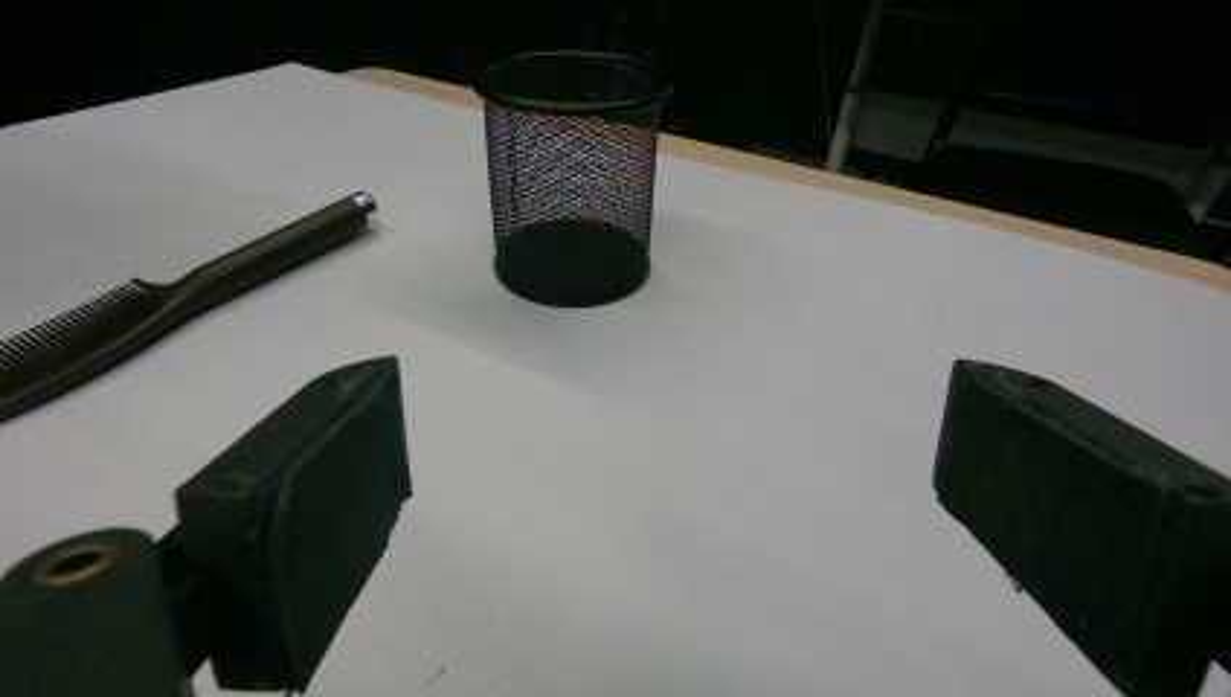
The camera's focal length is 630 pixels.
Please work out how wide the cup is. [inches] 2.9 inches
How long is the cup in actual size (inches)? 4.9 inches
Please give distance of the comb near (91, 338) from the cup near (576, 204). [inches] 8.2 inches
